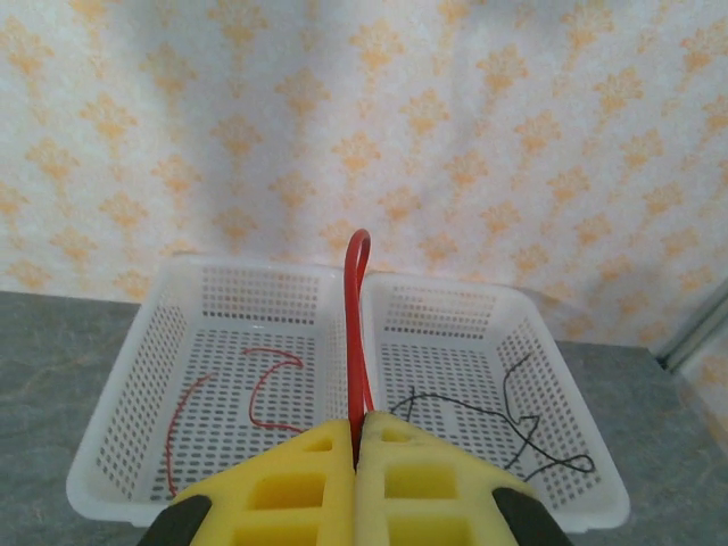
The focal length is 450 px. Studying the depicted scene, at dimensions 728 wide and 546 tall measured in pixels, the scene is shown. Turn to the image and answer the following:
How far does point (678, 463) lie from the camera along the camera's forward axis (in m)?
0.623

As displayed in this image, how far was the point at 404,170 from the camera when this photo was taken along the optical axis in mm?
564

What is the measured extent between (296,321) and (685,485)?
22.89 inches

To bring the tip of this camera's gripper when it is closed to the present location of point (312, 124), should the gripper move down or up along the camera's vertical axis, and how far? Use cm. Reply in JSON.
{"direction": "up", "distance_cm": 20.9}

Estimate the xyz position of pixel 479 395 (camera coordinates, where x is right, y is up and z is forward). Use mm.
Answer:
(175, -175, 645)

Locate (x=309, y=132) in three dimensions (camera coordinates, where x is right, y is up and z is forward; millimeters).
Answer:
(-57, 167, 527)

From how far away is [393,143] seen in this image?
542mm

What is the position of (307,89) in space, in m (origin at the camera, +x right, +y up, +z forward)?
(-0.056, 0.205, 0.495)

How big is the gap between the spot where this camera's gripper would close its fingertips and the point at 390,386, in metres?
0.551

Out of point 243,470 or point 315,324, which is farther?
point 315,324

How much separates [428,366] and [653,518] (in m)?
0.332

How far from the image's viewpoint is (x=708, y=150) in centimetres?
56.5

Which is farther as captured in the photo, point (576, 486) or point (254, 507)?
point (576, 486)

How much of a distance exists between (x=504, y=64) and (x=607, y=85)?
128 millimetres

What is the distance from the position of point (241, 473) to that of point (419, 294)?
0.614 m

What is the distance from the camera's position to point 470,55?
48.0 cm

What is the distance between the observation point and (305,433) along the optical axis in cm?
8.2

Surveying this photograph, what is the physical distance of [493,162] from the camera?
22.17 inches

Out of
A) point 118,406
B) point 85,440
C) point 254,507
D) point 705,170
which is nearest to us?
point 254,507

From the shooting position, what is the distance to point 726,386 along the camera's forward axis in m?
0.724

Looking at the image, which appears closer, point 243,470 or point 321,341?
point 243,470

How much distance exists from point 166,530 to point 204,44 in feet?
1.660

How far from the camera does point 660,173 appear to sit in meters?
0.583

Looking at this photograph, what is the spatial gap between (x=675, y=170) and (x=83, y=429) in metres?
0.801

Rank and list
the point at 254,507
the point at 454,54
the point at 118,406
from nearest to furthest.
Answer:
the point at 254,507, the point at 118,406, the point at 454,54

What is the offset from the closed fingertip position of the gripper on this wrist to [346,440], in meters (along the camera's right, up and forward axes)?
(-0.003, 0.005, -0.014)

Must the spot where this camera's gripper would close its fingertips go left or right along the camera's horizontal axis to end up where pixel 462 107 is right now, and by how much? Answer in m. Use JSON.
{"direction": "right", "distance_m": 0.119}
